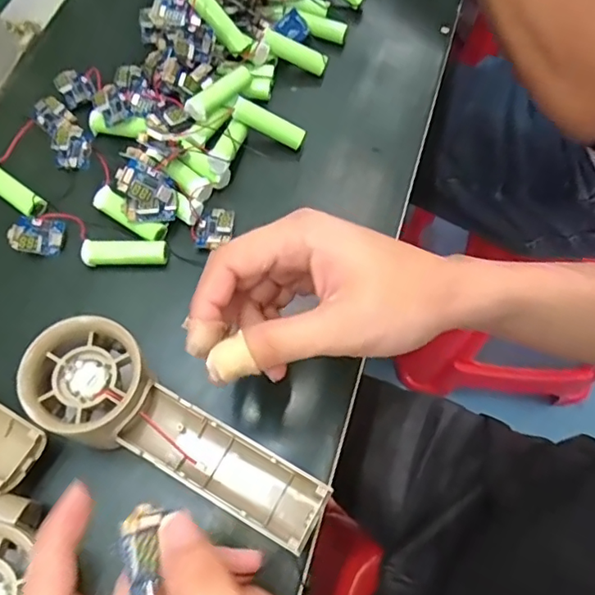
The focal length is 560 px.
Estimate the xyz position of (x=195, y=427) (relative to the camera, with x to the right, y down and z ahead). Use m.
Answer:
(-0.052, 0.066, 0.285)

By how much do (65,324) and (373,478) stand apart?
32.9 cm

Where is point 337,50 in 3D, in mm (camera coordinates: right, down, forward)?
(31, -191, 432)

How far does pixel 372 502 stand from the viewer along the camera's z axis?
0.497m

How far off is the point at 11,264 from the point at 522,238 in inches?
21.22

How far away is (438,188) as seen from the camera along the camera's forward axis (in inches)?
26.24

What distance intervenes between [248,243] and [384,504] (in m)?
0.334

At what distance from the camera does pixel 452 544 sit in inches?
17.08

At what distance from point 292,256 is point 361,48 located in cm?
27.4

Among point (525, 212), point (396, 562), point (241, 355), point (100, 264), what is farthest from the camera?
point (525, 212)

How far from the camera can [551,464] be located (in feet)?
1.366

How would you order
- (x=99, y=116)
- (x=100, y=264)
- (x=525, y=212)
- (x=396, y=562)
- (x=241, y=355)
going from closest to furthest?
1. (x=241, y=355)
2. (x=100, y=264)
3. (x=99, y=116)
4. (x=396, y=562)
5. (x=525, y=212)

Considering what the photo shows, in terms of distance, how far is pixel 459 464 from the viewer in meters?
0.482

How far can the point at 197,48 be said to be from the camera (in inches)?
14.31

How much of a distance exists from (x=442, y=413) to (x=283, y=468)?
286mm

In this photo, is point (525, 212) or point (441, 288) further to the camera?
point (525, 212)

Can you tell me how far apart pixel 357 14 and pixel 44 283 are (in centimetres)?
31.5

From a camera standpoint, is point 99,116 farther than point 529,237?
No

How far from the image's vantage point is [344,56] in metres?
0.436

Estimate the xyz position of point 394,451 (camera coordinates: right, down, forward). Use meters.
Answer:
(0.088, 0.140, 0.507)

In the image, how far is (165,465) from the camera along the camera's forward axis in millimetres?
273

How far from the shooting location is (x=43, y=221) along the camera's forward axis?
1.143ft

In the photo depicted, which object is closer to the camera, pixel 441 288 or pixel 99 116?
pixel 441 288
